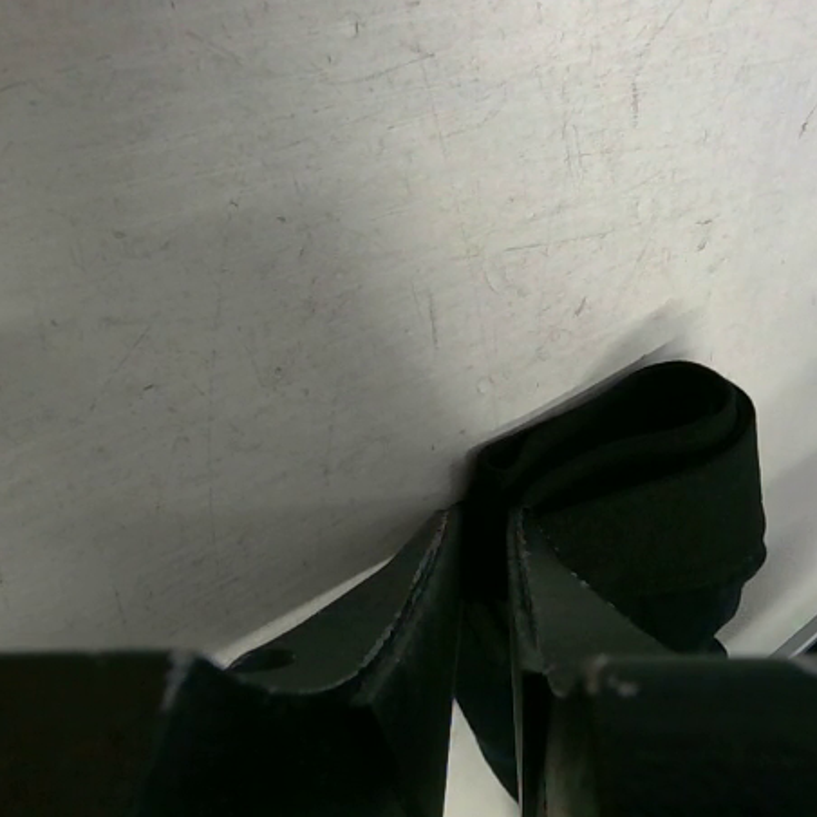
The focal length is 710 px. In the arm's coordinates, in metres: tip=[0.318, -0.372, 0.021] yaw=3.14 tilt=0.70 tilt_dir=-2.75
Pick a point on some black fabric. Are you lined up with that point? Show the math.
Black fabric: at (640, 481)
Where the gripper would land, going straight down: (485, 518)
Offset right in the picture ~ 0.032 m
Offset up in the picture ~ 0.002 m
Picture right, in the arm's axes = (cos(yaw), sin(yaw)) = (cos(3.14), sin(3.14)) = (-1.000, 0.002)
Picture up, in the arm's axes = (-sin(yaw), cos(yaw)) = (-0.002, -1.000)
Move = offset right * picture right + offset up * picture up = 0.032 * (-1.000, 0.002) + 0.002 * (-0.002, -1.000) = (-0.032, -0.002) m
New position = tip + move = (0.318, -0.372) + (-0.032, -0.002) = (0.286, -0.374) m
Length of the move = sqrt((-0.032)**2 + (-0.002)**2) = 0.032 m
Lined up (within 0.02 m)? 0.032 >= 0.02, so no
